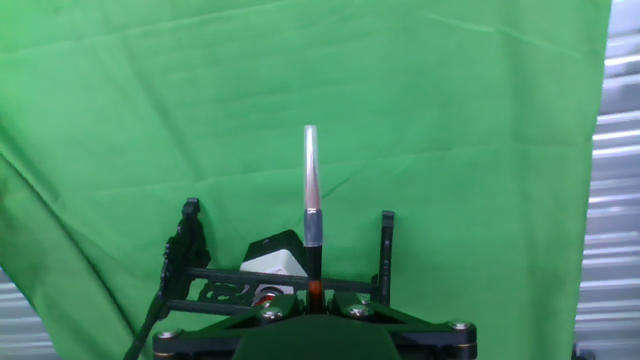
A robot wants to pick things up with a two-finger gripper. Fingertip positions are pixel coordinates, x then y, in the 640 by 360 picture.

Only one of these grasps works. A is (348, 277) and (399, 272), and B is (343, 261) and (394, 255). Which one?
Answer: A

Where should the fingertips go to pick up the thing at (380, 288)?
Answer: [[373, 266], [398, 279]]

